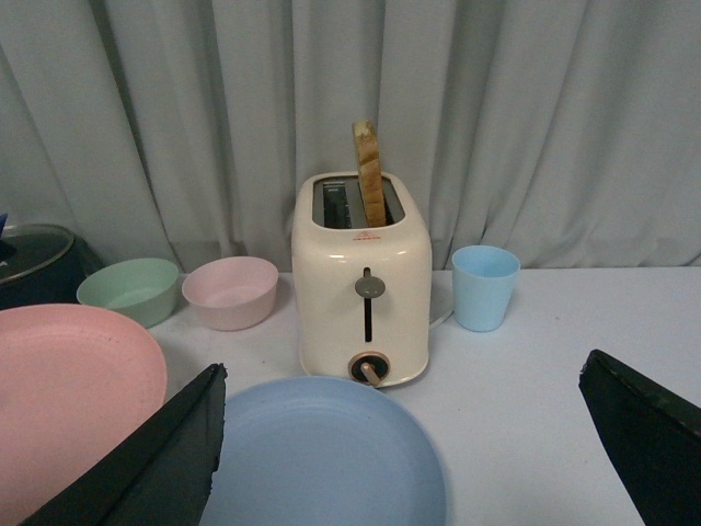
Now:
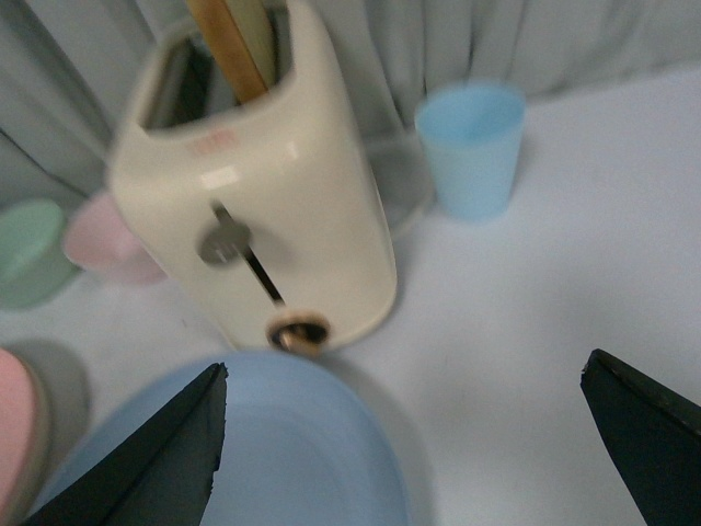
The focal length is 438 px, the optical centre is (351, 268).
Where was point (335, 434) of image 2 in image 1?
[385, 439]
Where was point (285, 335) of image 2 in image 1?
[365, 364]
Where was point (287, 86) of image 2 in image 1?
[403, 220]
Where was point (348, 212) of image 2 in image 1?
[425, 292]
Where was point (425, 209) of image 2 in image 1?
[444, 320]
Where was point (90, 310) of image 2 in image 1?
[184, 341]
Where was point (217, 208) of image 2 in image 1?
[365, 271]
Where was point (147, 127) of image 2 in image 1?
[316, 223]
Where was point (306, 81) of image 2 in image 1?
[413, 220]
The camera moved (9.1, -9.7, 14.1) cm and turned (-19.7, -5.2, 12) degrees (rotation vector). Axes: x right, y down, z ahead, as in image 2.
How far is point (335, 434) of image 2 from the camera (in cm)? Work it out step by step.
In image 1: (385, 439)
Lens distortion: small
Corrected for the turn = (385, 439) rotated by (19.7, 5.2, -12) degrees = (440, 268)
Parallax in y = 268 − 434 = -166 px
Pixels from centre = 268 − 268 = 0 px
Depth = (focal length × move down − pixels from centre × move ahead) ÷ parallax = (438 × (-9.7) − 0 × 14.1) ÷ (-166) = (-4248.6 − 0) ÷ (-166) = -4248.6 ÷ (-166) = 25.6 cm
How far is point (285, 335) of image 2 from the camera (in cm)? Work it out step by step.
In image 1: (365, 364)
Lens distortion: small
Corrected for the turn = (365, 364) rotated by (19.7, 5.2, -12) degrees = (408, 204)
Parallax in y = 204 − 335 = -131 px
Pixels from centre = 204 − 268 = -64 px
Depth = (focal length × move down − pixels from centre × move ahead) ÷ parallax = (438 × (-9.7) − (-64) × 14.1) ÷ (-131) = (-4248.6 − (-902.4)) ÷ (-131) = -3346.2 ÷ (-131) = 25.5 cm
